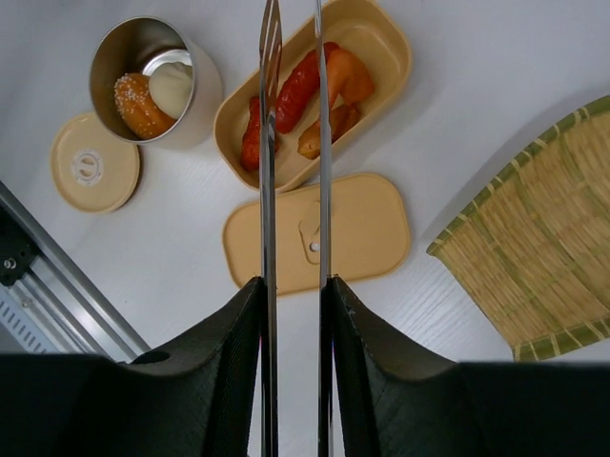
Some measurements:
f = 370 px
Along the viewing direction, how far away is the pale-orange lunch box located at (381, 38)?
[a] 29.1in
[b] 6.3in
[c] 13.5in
c
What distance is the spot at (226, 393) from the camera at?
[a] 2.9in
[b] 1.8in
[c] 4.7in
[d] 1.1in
a
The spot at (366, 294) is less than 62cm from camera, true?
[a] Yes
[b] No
a
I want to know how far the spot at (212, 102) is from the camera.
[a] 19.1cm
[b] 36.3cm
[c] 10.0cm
b
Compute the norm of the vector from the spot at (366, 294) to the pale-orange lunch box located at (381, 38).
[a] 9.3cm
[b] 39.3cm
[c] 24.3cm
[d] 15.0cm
c
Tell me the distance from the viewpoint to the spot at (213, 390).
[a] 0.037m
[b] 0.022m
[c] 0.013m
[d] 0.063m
d
